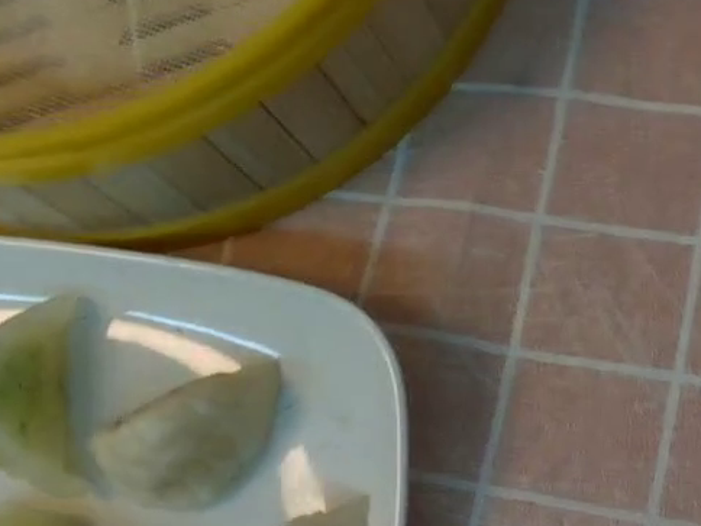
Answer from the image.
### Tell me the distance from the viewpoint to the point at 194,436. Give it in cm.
36.4 cm

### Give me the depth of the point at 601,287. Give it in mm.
367 mm

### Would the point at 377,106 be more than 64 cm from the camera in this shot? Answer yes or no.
no

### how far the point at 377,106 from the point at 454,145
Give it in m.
0.029 m

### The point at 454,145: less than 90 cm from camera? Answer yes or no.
yes

